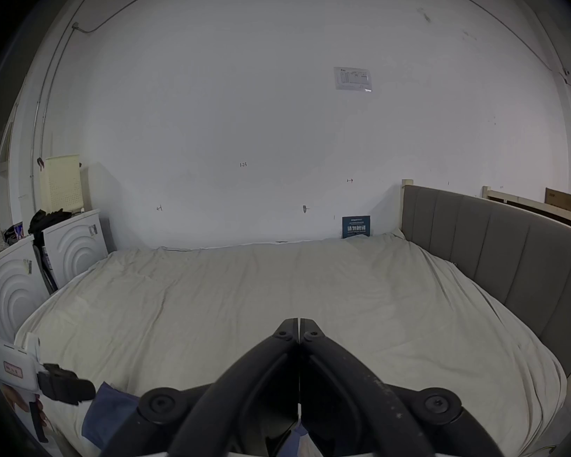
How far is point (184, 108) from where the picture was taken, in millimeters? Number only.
1025

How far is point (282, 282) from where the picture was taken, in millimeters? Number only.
694

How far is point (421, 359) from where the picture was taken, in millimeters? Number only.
295

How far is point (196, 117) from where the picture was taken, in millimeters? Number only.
1042

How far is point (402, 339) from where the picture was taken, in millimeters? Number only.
362

